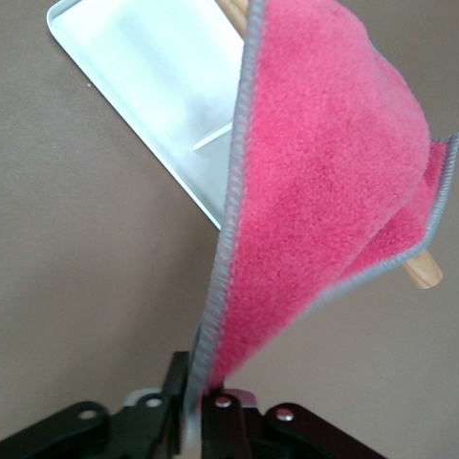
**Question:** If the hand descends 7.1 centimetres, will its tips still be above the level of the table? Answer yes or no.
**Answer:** Yes.

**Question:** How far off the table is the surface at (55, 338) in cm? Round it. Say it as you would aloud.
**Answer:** Zero centimetres.

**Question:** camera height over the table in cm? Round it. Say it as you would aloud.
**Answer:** Twenty-six centimetres.

